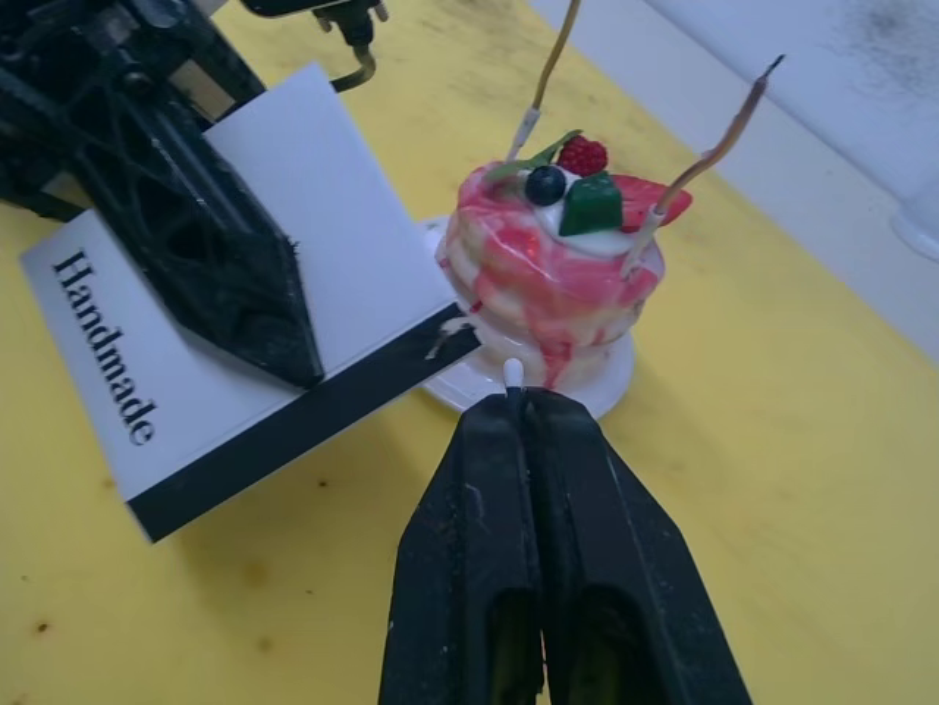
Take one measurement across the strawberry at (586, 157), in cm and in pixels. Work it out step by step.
Actual span ≈ 1.7 cm
Edge pixels: (562, 148), (605, 165)
Span in the image = sqrt((605 - 562)^2 + (165 - 148)^2) = 46 px
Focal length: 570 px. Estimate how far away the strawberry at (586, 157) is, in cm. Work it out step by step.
Depth = focal length * actual span / span in the image = 570 * 1.7 / 46 = 21.1 cm
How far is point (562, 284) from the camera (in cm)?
19.4
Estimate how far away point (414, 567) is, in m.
0.064
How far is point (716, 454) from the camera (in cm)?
25.7
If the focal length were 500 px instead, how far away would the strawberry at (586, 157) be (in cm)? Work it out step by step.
Depth = focal length * actual span / span in the image = 500 * 1.7 / 46 = 18.5 cm
